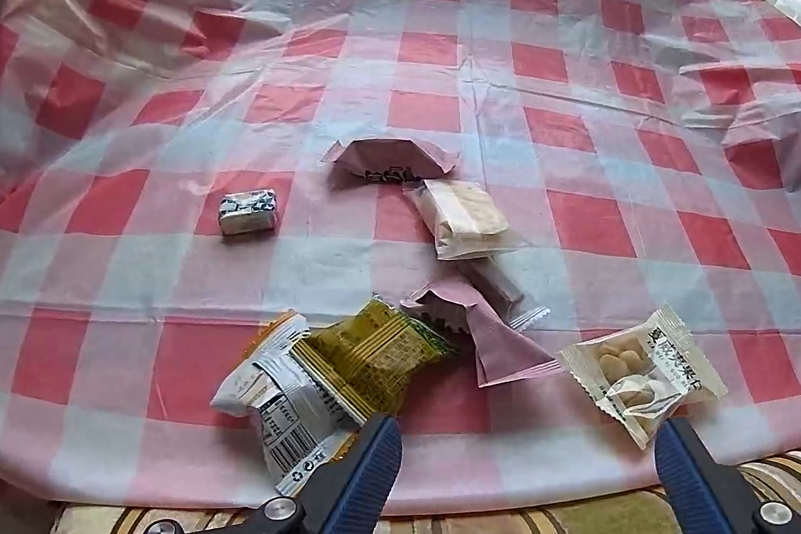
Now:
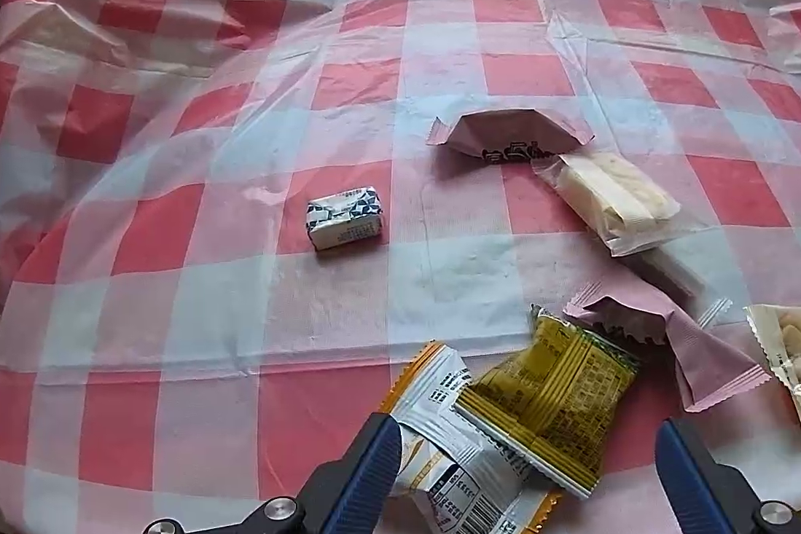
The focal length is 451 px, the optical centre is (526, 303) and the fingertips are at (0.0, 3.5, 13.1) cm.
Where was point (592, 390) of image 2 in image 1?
[396, 356]
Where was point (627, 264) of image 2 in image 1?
[460, 271]
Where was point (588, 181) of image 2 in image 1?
[437, 200]
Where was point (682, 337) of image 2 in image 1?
[481, 326]
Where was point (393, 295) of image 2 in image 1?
[272, 275]
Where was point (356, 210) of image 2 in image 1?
[256, 206]
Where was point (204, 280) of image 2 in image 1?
[135, 248]
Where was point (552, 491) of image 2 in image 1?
[356, 431]
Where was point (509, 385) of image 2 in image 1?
[331, 340]
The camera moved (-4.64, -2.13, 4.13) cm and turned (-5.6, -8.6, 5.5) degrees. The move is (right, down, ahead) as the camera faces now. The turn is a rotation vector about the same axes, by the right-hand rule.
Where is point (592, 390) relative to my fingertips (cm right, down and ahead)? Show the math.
Match in image 1: (396, 356)
Lens distortion: small
Corrected for the turn = (396, 356) rotated by (5.6, 8.6, -5.5) degrees = (471, 319)
Parallax in x = 471 − 592 = -121 px
Pixels from centre = 471 − 526 = -55 px
Depth = (focal length × move right − pixels from centre × move ahead) ÷ parallax = (451 × (-4.64) − (-55) × 4.13) ÷ (-121) = (-2092.64 − (-227.15)) ÷ (-121) = -1865.49 ÷ (-121) = 15.4 cm
Right of the camera = (x − centre x) × depth ÷ focal length = (592 − 526) × 15.4 ÷ 451 = 2.3 cm
Down from the camera = (y − centre y) × depth ÷ focal length = (390 − 303) × 15.4 ÷ 451 = 3.0 cm
From the fingertips = (right, down, depth) − fingertips = (2.3, 3.0, 15.4) − (0.0, 3.5, 13.1) = (2.3, -0.5, 2.3) cm
Would the fingertips close on that exact spot? no
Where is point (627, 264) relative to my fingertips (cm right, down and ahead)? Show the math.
Match in image 1: (460, 271)
Lens distortion: small
Corrected for the turn = (460, 271) rotated by (5.6, 8.6, -5.5) degrees = (523, 230)
Parallax in x = 523 − 627 = -104 px
Pixels from centre = 523 − 526 = -3 px
Depth = (focal length × move right − pixels from centre × move ahead) ÷ parallax = (451 × (-4.64) − (-3) × 4.13) ÷ (-104) = (-2092.64 − (-12.39)) ÷ (-104) = -2080.25 ÷ (-104) = 20.0 cm
Right of the camera = (x − centre x) × depth ÷ focal length = (627 − 526) × 20.0 ÷ 451 = 4.5 cm
Down from the camera = (y − centre y) × depth ÷ focal length = (264 − 303) × 20.0 ÷ 451 = -1.7 cm
From the fingertips = (right, down, depth) − fingertips = (4.5, -1.7, 20.0) − (0.0, 3.5, 13.1) = (4.5, -5.2, 6.9) cm
Would the fingertips close on that exact spot? no
